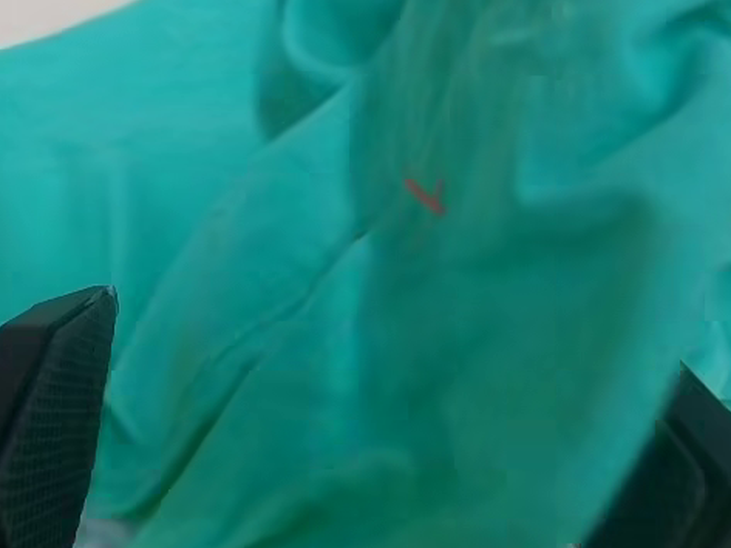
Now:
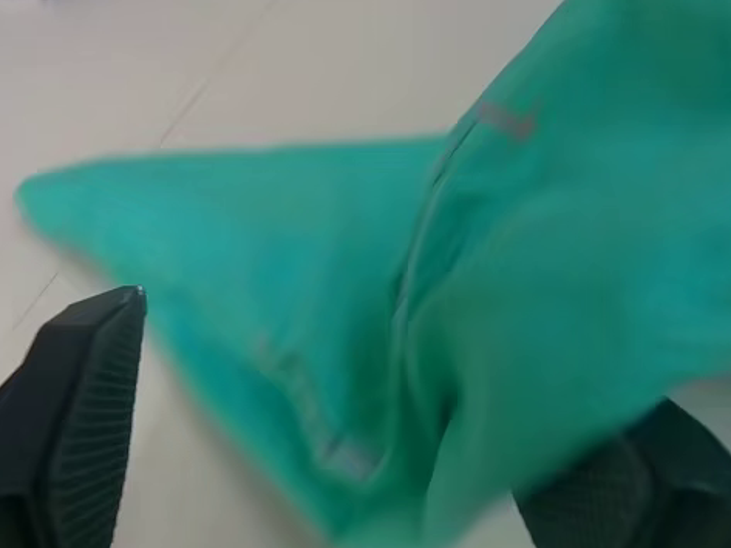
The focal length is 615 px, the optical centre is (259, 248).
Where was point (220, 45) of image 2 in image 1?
out of view
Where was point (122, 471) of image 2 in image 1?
on the gripper
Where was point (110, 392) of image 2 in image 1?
on the gripper
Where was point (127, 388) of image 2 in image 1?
on the gripper
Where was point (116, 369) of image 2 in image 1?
on the gripper
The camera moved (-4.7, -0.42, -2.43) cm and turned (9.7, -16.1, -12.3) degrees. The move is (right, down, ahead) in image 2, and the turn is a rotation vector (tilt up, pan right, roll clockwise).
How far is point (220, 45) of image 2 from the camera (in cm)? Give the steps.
Same point in image 1: out of view, so can't triangulate
Depth ≈ 35.8 cm
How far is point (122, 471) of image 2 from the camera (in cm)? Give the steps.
Same point in image 1: it moves with the camera, so can't triangulate
Depth ≈ 8.7 cm
